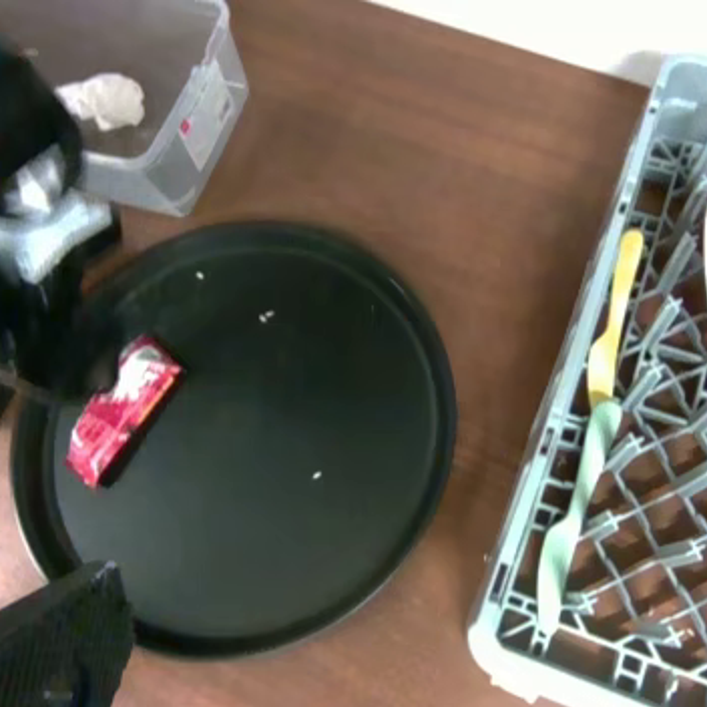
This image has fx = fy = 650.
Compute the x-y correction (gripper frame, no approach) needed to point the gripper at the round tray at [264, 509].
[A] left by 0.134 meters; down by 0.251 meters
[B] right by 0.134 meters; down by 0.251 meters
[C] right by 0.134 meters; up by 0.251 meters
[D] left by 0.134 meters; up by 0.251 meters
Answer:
A
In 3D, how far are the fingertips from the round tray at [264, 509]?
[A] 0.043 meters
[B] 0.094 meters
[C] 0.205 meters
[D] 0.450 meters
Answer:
D
